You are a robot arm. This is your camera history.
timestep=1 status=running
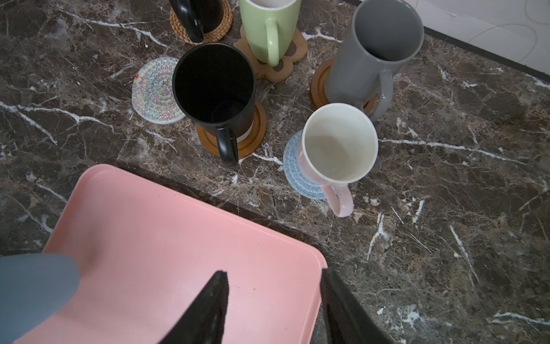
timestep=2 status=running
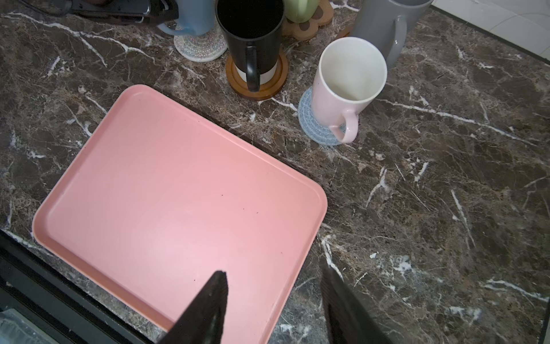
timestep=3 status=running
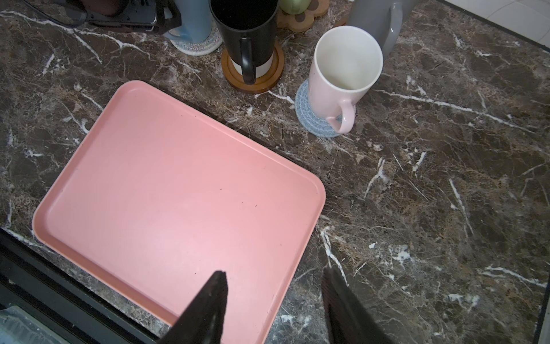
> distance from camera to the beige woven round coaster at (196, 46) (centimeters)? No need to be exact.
34
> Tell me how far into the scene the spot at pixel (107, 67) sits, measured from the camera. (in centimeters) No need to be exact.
34
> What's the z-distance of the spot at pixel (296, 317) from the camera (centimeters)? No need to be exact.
28
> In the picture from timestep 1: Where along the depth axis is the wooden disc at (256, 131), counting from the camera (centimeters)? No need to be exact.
30
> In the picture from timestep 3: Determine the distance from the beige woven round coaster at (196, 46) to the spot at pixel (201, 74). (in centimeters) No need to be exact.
5
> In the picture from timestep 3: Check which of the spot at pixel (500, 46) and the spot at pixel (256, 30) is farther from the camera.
spot at pixel (500, 46)
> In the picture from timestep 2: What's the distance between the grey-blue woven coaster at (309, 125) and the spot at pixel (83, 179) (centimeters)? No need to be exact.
37
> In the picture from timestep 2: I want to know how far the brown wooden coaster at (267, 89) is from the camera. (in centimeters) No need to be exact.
33
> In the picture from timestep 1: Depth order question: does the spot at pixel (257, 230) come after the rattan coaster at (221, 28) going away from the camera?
No
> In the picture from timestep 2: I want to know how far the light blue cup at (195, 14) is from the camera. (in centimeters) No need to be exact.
27
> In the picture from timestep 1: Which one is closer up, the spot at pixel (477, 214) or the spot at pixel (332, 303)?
spot at pixel (332, 303)
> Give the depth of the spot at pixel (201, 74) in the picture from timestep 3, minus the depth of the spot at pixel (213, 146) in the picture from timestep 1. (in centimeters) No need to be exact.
5
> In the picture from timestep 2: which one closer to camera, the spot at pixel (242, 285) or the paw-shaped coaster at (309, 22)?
spot at pixel (242, 285)
